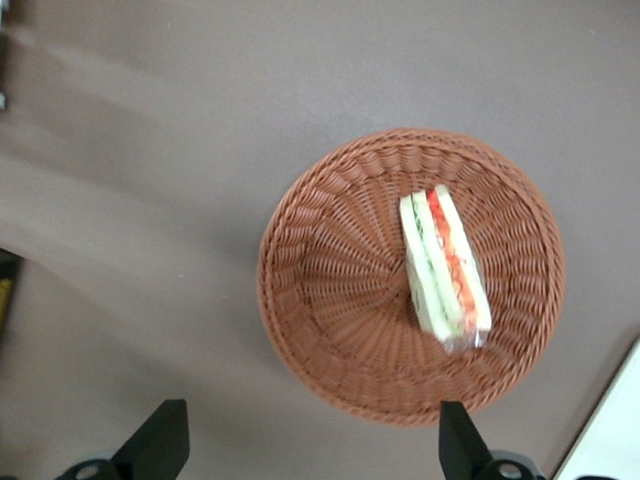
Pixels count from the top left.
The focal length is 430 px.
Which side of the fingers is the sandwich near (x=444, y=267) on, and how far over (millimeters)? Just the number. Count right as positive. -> 94
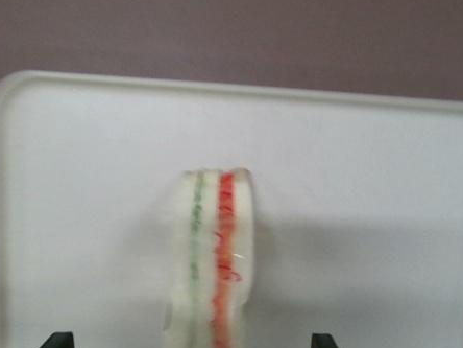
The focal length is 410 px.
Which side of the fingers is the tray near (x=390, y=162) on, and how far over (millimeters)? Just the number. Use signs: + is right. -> 135
